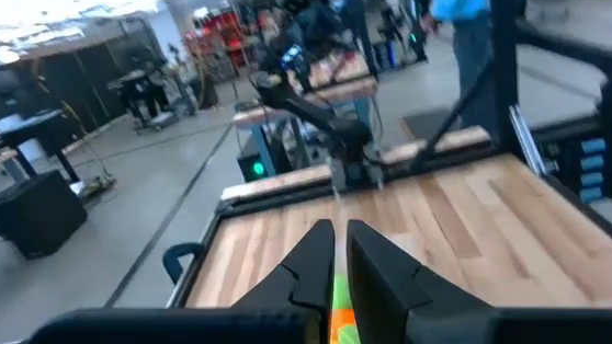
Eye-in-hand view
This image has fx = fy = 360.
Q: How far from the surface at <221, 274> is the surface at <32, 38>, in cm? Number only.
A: 532.0
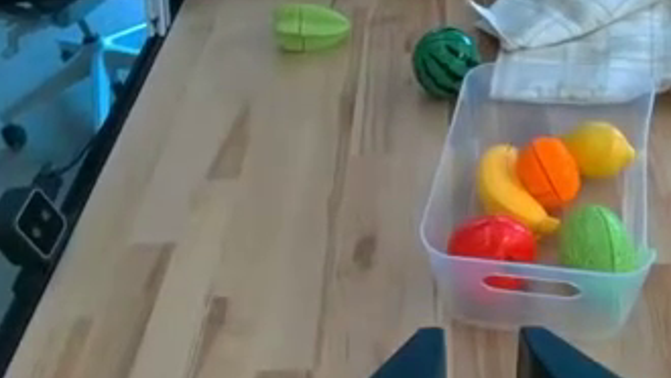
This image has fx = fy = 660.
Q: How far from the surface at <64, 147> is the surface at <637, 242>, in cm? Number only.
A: 211.4
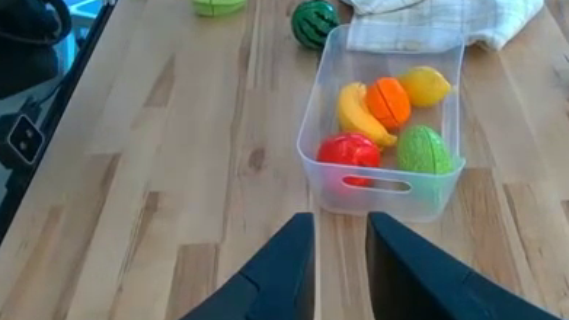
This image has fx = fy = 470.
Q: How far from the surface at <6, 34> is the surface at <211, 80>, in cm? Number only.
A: 28.1
